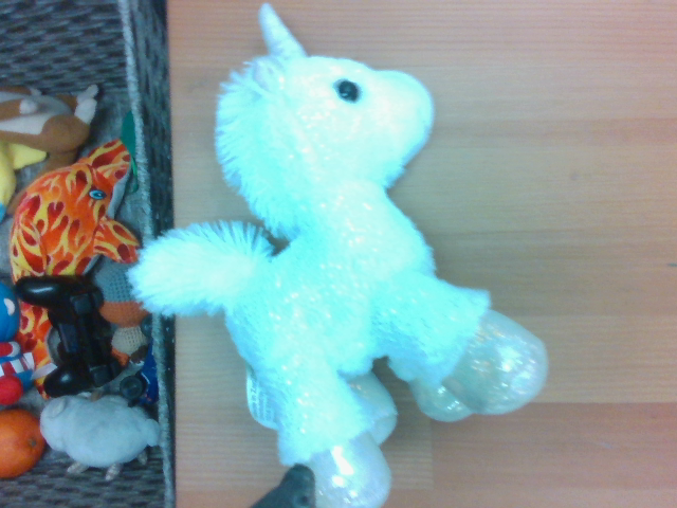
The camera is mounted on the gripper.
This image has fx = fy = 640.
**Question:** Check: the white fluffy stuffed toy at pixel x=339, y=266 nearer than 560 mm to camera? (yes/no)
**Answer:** Yes

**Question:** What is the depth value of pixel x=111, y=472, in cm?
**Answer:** That's 71.3 cm.

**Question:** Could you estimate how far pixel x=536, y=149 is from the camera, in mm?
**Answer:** The depth is 331 mm.

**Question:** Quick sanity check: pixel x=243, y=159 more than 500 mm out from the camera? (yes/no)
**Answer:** No

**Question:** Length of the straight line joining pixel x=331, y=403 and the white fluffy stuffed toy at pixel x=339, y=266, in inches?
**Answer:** approx 2.2 in

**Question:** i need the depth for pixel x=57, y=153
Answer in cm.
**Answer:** The depth is 76.5 cm.

